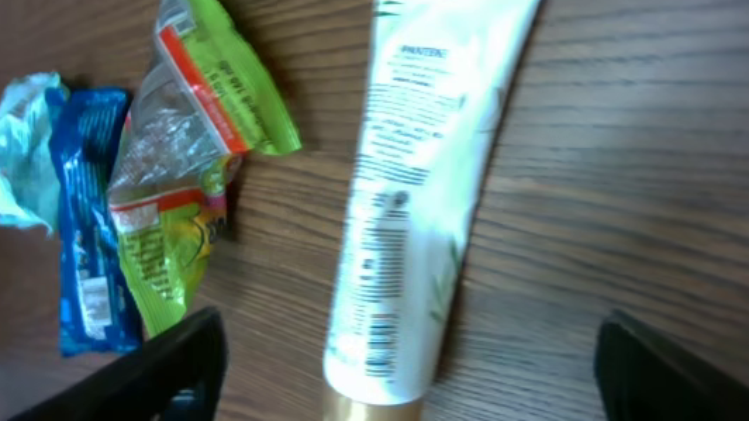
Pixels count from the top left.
If a laser dot intended for the blue packet at (97, 309) fell on the tube at (455, 14), would the dot be off to the right or left of where it should be?
(A) left
(B) right
B
If the blue packet at (97, 309) and the printed barcode at (382, 327) were towed in a line straight toward the camera, would the printed barcode at (382, 327) be in front?
(A) no
(B) yes
B
Sorting detections by x descending, would the blue packet at (97, 309) come after or before an object sitting exactly at the image centre?
(A) after
(B) before
A
Is the claim 'the printed barcode at (382, 327) is nearer the camera than the blue packet at (97, 309)' false?
(A) yes
(B) no
B
Reading the image from its top edge downward, does the blue packet at (97, 309) come after the tube at (455, 14)?
(A) yes
(B) no
A
